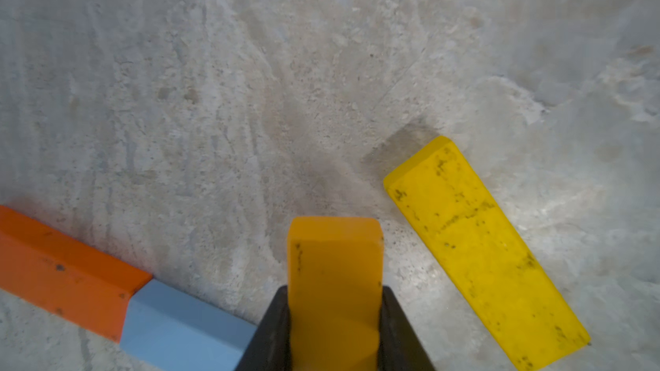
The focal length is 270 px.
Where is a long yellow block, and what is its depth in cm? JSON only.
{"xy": [483, 254], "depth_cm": 9.8}
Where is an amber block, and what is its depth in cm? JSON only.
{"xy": [335, 258], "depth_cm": 7.9}
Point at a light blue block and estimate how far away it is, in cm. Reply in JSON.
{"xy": [183, 332], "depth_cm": 12.0}
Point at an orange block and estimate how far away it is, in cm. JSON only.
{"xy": [44, 266], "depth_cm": 12.2}
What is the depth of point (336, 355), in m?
0.081
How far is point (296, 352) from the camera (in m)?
0.082
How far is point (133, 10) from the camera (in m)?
0.113
